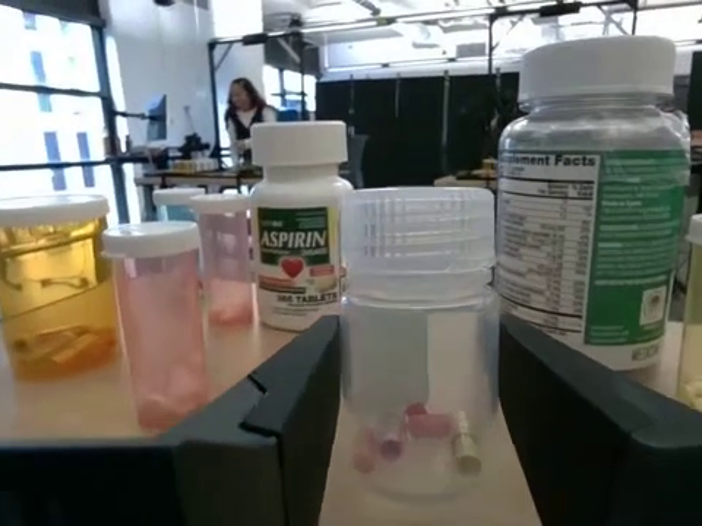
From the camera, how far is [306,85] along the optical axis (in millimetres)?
4009

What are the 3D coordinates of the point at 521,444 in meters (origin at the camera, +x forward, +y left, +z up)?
(0.087, -0.032, -0.034)

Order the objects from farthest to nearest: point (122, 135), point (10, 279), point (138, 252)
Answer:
point (122, 135)
point (10, 279)
point (138, 252)

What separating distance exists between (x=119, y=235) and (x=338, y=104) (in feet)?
13.333

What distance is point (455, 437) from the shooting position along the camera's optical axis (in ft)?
0.301

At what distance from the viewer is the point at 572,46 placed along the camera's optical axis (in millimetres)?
141

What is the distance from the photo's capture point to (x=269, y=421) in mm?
63

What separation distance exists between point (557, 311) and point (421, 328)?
0.278ft

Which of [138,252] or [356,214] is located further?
[138,252]

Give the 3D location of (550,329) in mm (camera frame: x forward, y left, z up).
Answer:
(155, -67, -22)

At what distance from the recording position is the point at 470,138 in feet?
12.182

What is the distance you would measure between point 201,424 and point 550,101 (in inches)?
5.46

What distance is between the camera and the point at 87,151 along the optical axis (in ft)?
14.743

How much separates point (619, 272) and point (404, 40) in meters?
4.288

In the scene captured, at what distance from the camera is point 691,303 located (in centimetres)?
13.9

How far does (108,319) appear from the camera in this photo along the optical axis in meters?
0.201

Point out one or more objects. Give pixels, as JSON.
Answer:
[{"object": "clear bottle", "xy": [426, 344]}]

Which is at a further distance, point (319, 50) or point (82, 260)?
point (319, 50)
